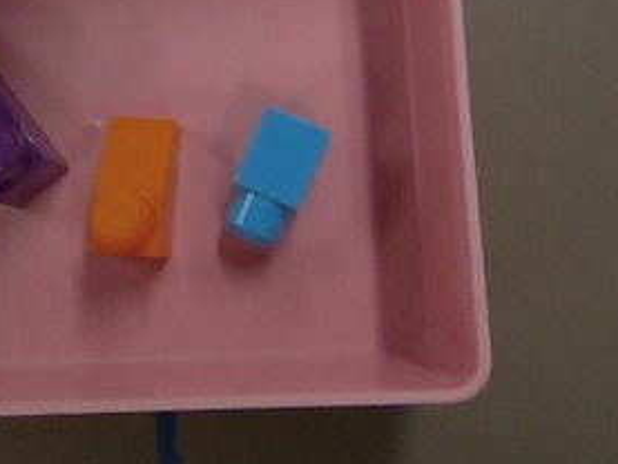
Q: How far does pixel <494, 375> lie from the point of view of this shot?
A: It's about 47.9 cm away.
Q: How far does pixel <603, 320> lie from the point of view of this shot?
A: It's about 48.0 cm away.
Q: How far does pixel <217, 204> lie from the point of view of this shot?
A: It's about 48.2 cm away.
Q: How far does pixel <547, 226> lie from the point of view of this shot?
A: It's about 48.2 cm away.
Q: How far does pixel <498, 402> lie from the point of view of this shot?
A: It's about 47.8 cm away.
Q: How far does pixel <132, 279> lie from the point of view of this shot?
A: It's about 48.1 cm away.
